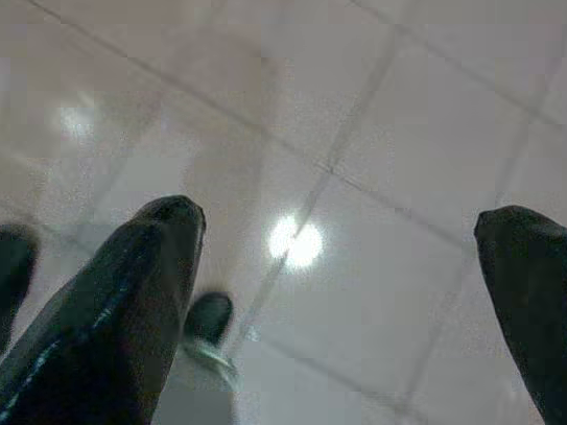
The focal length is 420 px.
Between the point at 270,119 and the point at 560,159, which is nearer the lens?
point at 270,119
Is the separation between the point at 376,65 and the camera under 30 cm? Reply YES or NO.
NO
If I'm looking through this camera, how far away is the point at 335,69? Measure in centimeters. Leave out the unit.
70.6
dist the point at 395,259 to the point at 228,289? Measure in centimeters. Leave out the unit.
27.4
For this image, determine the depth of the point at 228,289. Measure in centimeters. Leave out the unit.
64.9
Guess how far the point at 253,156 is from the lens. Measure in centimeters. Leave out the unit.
67.7
